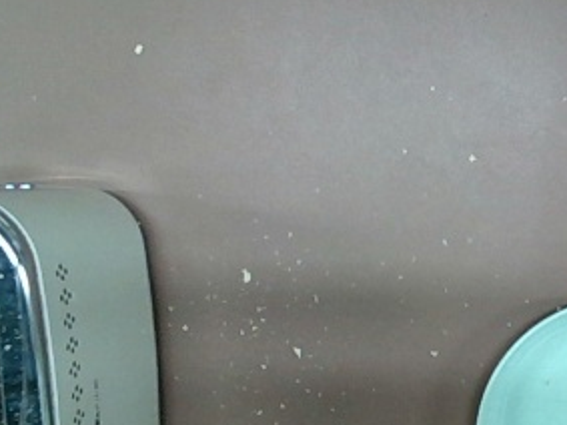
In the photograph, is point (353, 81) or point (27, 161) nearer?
point (353, 81)

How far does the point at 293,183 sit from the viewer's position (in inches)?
21.99

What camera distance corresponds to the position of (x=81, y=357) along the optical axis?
44.0 centimetres

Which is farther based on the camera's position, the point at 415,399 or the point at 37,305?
the point at 415,399

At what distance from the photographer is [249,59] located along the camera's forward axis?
55.9 centimetres

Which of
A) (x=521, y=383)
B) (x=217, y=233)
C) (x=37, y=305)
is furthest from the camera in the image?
(x=217, y=233)

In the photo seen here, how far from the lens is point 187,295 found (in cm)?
57.5

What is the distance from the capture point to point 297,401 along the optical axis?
566mm

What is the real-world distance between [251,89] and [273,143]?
0.135 ft

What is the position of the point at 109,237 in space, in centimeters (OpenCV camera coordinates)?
(-10.7, 1.6, 50.7)

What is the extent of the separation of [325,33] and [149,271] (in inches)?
8.33

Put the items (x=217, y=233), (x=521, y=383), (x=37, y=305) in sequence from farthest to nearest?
(x=217, y=233) → (x=521, y=383) → (x=37, y=305)

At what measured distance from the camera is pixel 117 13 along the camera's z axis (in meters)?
0.573

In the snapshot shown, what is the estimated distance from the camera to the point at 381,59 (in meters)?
0.544

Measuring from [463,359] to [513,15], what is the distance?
9.72 inches

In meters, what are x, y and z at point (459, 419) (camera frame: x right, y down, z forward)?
(0.127, 0.150, 0.548)

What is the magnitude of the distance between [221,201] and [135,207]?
0.062 meters

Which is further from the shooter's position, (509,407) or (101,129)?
(101,129)

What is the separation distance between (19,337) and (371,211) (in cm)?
25.1

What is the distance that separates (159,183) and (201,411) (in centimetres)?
16.8

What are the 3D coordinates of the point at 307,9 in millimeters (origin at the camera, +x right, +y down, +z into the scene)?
(18, -143, 551)

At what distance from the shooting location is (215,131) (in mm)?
566

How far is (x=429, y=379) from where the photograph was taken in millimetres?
550
